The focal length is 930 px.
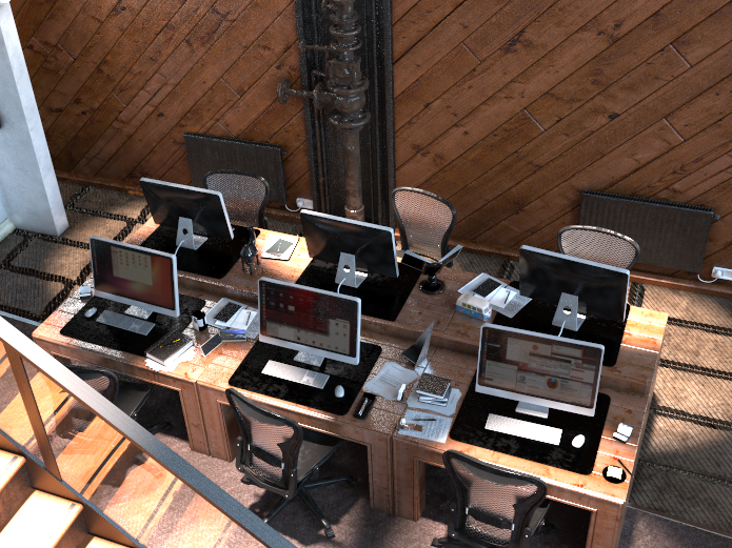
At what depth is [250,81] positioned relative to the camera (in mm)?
8205

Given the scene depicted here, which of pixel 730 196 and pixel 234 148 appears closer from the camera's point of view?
pixel 730 196

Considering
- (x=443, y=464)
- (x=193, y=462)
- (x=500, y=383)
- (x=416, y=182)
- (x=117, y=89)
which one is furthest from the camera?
(x=117, y=89)

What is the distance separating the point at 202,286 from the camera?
6.88 m

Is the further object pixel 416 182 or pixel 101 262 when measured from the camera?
pixel 416 182

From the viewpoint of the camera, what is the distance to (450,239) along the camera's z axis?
8.44m

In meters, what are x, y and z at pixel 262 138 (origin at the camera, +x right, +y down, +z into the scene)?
(-0.95, -1.25, 8.53)

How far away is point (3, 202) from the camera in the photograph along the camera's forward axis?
883 centimetres

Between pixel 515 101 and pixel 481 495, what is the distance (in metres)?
3.43

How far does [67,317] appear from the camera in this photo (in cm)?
671

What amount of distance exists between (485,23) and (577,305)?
2343 millimetres

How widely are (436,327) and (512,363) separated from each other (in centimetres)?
91

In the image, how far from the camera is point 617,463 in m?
5.49

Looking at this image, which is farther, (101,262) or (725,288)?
(725,288)

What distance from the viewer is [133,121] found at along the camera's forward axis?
29.4 feet

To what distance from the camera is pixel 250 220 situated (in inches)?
310

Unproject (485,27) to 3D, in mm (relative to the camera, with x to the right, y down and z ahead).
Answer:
(913, -1895, 7167)

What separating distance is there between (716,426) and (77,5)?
21.0ft

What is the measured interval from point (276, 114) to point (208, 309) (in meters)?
2.35

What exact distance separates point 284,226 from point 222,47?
1783 mm

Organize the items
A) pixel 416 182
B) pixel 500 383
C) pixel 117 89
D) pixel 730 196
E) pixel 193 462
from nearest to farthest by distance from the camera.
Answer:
pixel 500 383 → pixel 193 462 → pixel 730 196 → pixel 416 182 → pixel 117 89

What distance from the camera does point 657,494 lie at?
6227mm

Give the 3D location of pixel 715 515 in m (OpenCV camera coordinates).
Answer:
(2.21, 1.53, 6.09)
